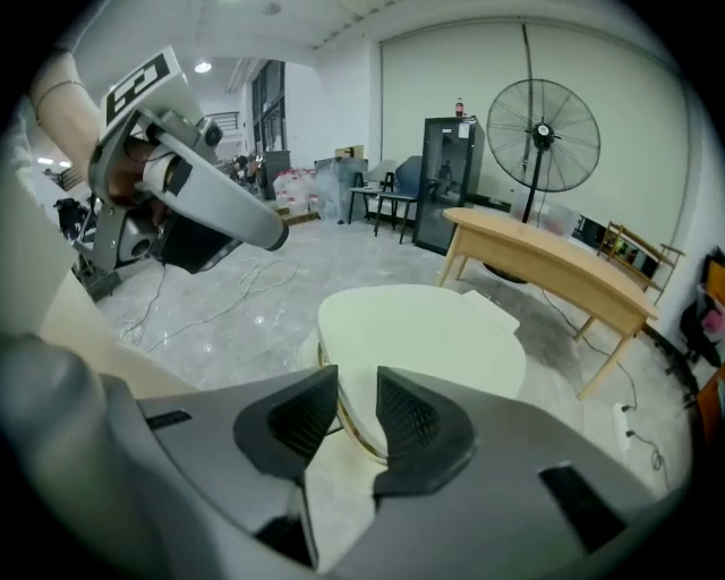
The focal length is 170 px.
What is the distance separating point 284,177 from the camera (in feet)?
6.86

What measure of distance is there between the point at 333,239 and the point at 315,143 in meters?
2.26

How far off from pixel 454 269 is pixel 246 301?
1407 mm

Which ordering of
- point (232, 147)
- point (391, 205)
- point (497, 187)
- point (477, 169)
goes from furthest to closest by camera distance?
point (232, 147)
point (391, 205)
point (497, 187)
point (477, 169)

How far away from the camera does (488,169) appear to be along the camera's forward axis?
126.8 centimetres

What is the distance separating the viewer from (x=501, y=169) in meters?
1.18

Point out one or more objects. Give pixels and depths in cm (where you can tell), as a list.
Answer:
- tall standing fan (542, 135)
- black cabinet (436, 180): 112.7 cm
- light wooden table (544, 266)

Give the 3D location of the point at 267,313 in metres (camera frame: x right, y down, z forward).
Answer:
(-0.470, 0.139, 0.819)

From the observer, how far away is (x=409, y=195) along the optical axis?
146.6cm

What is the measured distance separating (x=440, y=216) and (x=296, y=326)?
1294 millimetres

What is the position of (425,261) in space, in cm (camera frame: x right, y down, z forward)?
(51.7, -19.7, 127.5)

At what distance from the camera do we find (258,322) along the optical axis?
0.77 m

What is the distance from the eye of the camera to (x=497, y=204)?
1372mm

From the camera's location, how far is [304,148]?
8.867ft

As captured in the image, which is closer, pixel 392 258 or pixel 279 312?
pixel 279 312

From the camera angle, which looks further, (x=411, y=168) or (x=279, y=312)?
(x=411, y=168)

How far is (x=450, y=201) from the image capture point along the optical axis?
44.38 inches

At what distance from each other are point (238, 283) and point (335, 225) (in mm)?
1400
